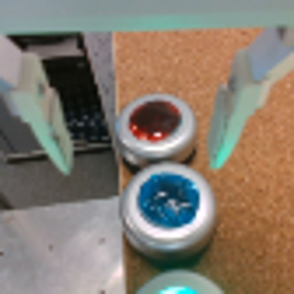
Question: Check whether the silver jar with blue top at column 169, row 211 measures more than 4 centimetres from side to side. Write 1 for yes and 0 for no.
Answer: 1

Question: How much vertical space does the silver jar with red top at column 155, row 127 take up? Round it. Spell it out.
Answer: Four centimetres

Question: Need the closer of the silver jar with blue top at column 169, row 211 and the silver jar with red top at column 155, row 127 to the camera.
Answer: The silver jar with blue top

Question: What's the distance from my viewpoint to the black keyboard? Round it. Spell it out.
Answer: One hundred ninety-one centimetres

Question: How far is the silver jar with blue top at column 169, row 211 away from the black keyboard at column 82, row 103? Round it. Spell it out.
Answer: One hundred seventy-two centimetres

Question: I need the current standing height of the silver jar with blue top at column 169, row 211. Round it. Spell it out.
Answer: Four centimetres

